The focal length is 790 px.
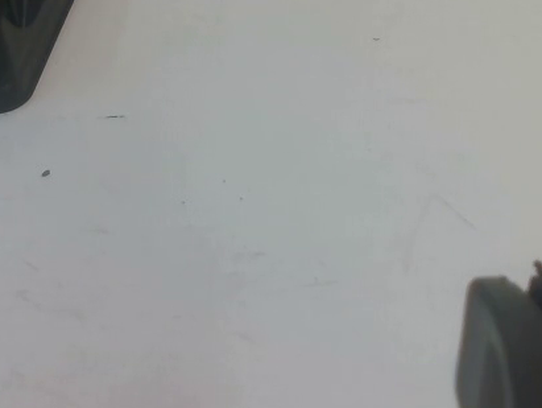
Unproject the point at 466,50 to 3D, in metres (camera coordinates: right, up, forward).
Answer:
(0.098, 0.078, 0.411)

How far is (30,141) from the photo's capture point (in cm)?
35.5

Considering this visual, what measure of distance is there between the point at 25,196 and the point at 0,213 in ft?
0.043

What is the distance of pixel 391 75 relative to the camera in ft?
1.294

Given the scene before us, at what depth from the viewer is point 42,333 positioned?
275 millimetres

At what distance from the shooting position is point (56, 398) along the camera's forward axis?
0.840 feet

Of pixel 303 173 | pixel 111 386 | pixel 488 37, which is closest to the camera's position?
pixel 111 386

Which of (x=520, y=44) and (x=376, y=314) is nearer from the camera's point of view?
(x=376, y=314)

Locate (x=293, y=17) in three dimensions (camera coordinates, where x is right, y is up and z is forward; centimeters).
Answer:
(1.2, 10.2, 43.7)

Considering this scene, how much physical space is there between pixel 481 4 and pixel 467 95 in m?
0.090

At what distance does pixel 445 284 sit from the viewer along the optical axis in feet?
0.965

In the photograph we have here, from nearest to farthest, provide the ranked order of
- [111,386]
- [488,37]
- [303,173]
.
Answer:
[111,386] < [303,173] < [488,37]

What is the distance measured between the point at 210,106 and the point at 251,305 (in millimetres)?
124

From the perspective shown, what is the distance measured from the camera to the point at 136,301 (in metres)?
0.286

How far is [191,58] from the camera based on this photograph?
1.332 ft

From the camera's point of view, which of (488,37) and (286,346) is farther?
(488,37)

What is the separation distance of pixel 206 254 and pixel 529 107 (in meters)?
0.171

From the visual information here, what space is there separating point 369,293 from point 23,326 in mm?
123

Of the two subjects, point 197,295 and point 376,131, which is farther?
point 376,131

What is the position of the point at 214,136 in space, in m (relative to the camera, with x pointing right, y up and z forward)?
(-0.026, 0.030, 0.358)

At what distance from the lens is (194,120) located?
1.205ft

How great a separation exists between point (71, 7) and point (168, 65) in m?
0.086

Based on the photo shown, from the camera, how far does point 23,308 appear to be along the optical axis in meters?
0.283
